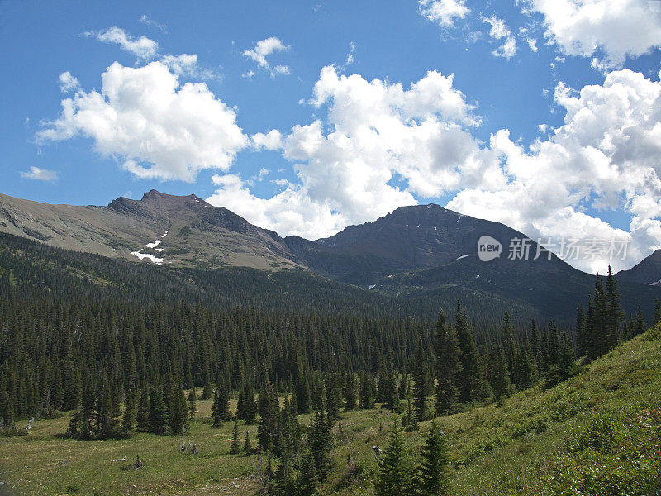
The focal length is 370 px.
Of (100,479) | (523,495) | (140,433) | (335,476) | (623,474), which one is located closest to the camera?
(623,474)

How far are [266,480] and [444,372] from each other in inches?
1056

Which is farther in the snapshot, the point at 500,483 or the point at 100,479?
the point at 100,479

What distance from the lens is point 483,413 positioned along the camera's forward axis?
109 feet

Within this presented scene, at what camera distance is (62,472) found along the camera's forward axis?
45.4m

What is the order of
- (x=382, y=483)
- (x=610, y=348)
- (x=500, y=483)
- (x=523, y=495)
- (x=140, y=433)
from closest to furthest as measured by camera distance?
(x=523, y=495), (x=500, y=483), (x=382, y=483), (x=610, y=348), (x=140, y=433)

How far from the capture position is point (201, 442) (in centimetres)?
6338

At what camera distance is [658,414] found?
13641 millimetres

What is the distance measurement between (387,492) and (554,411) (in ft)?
36.9

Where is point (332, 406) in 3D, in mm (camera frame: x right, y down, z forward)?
(343, 26299, 62125)

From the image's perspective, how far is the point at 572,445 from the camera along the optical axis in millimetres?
15203

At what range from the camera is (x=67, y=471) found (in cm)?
4578

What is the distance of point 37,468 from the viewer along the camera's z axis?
155 ft

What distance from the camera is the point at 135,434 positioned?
72.5 m

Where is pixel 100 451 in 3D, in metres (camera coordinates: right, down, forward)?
(-35.51, 31.43, 57.69)

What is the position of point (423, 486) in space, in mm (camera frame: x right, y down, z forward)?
(4744, 12167, 19078)

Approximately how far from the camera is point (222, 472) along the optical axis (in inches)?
1836

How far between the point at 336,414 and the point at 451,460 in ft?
127

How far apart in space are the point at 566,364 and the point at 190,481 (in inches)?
1657

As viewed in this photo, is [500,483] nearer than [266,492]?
Yes

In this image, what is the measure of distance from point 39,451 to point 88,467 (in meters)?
16.2

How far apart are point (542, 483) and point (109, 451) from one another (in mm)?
65344

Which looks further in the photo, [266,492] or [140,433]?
[140,433]
